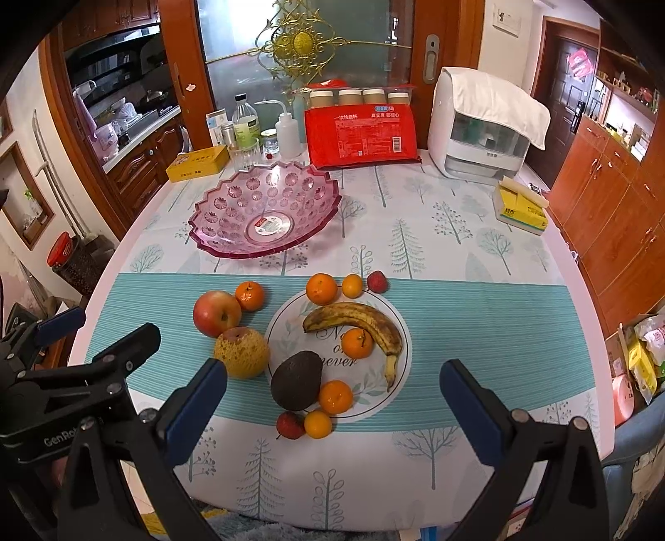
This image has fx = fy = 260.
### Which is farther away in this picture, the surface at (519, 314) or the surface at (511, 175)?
the surface at (511, 175)

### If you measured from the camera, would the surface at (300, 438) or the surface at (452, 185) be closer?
the surface at (300, 438)

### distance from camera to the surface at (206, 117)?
61.4 cm

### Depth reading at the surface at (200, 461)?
24.3 cm

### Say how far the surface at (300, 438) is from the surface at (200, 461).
14.6 cm

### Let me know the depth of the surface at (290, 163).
48.9 cm

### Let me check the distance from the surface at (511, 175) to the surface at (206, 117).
93.9 cm

